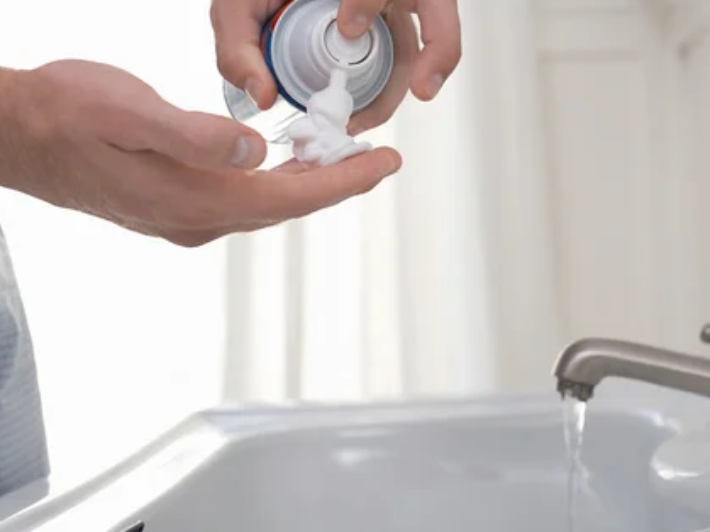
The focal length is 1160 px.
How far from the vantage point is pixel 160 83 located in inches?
69.0

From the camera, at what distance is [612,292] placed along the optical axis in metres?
1.63

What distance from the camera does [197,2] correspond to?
1.76 meters

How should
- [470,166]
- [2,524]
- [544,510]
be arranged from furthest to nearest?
[470,166] > [544,510] > [2,524]

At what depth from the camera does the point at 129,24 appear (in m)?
1.77

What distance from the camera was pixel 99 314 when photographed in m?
1.78

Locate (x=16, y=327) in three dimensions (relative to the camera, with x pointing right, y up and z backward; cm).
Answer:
(-21, -4, -73)

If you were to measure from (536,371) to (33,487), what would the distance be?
41.0 inches

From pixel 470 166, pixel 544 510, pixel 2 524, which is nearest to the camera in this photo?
pixel 2 524

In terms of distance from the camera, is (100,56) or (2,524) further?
(100,56)

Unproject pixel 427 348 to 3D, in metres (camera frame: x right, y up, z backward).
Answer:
(0.10, -0.12, -1.64)

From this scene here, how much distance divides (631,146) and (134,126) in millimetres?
1311

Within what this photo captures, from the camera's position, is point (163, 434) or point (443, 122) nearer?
point (163, 434)

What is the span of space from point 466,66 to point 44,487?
1.10 m

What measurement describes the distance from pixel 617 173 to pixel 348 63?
3.78 feet

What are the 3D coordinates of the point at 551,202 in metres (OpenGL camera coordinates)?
(0.28, 0.09, -1.64)

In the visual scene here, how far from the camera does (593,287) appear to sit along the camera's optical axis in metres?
1.63

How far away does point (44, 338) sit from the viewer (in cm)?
178

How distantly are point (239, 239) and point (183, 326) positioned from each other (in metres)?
0.18

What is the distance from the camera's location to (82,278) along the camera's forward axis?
179 cm

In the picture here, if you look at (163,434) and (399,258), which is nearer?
(163,434)

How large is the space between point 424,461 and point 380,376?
2.73 ft

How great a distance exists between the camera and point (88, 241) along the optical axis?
1.79m
